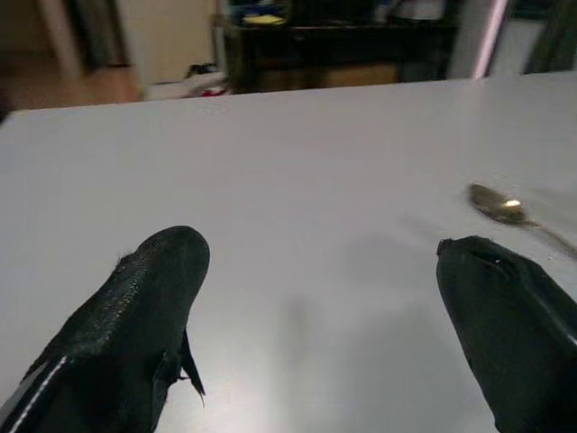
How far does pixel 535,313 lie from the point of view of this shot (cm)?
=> Approximately 6.7 centimetres
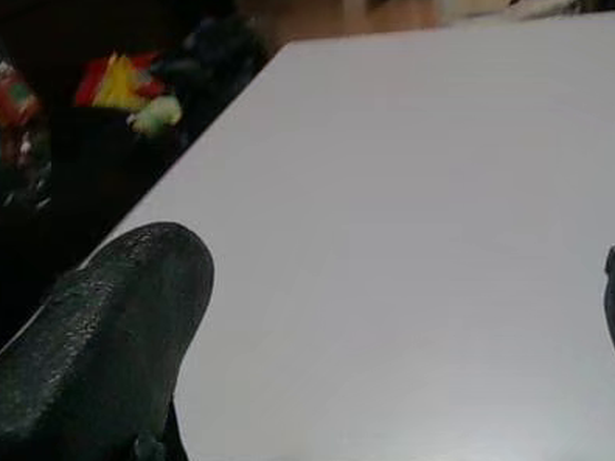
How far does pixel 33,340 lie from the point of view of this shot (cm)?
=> Approximately 6.8 centimetres
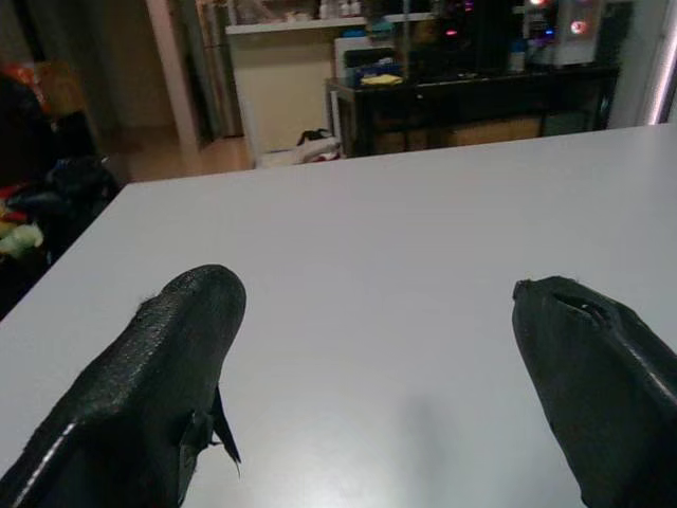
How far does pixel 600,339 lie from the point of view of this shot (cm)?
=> Approximately 7.2 centimetres
